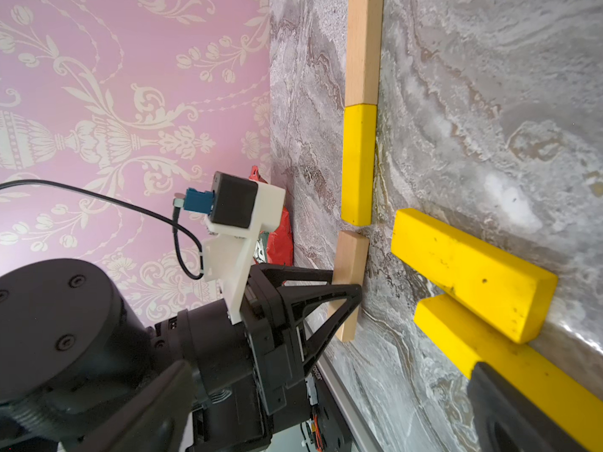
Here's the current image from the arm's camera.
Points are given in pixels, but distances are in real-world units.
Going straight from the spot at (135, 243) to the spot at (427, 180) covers 57cm.
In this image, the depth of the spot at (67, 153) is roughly 50cm.
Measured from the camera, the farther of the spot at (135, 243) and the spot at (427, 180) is the spot at (135, 243).
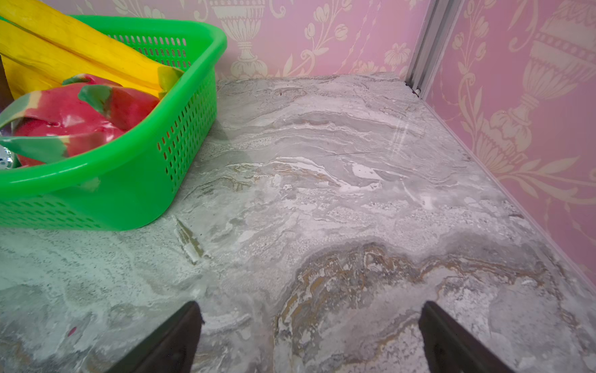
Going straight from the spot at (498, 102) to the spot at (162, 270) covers 43cm.
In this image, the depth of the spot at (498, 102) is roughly 29cm.
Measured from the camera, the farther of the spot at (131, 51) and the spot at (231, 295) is the spot at (131, 51).
